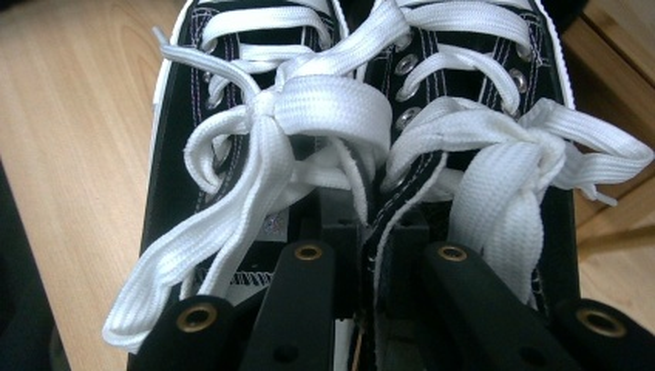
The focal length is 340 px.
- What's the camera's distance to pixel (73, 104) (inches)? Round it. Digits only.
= 11
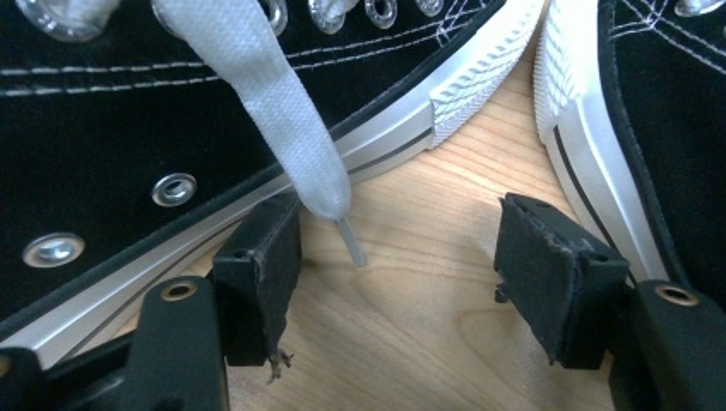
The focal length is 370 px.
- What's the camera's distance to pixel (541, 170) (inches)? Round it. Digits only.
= 5
